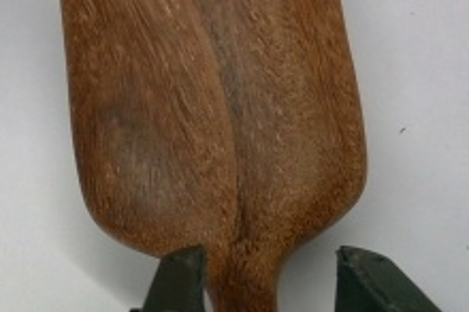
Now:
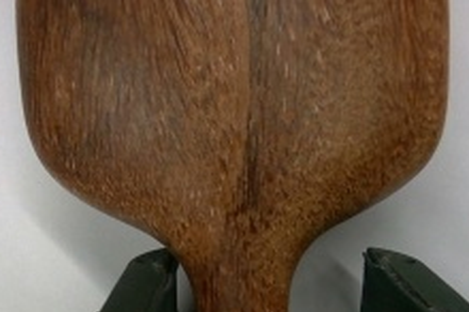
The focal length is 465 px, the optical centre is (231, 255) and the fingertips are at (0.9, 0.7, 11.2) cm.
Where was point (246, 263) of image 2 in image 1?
[246, 275]
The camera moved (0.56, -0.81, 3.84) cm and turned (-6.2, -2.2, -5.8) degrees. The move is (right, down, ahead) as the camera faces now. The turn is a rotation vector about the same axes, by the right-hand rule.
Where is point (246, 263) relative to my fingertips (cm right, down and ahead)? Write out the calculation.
Match in image 1: (246, 275)
Lens distortion: small
Corrected for the turn = (246, 275) rotated by (6.2, 2.2, 5.8) degrees = (264, 227)
Parallax in y = 227 − 263 = -36 px
Pixels from centre = 227 − 255 = -28 px
Depth = (focal length × move down − pixels from centre × move ahead) / parallax = (465 × (-0.81) − (-28) × 3.84) / (-36) = (-376.65 − (-107.52)) / (-36) = -269.13 / (-36) = 7.5 cm
Right of the camera = (x − centre x) × depth / focal length = (246 − 231) × 7.5 / 465 = 0.2 cm
Down from the camera = (y − centre y) × depth / focal length = (263 − 255) × 7.5 / 465 = 0.1 cm
From the fingertips = (right, down, depth) − fingertips = (0.2, 0.1, 7.5) − (0.9, 0.7, 11.2) = (-0.7, -0.6, -3.7) cm
Would closing now pinch that exact spot? maybe
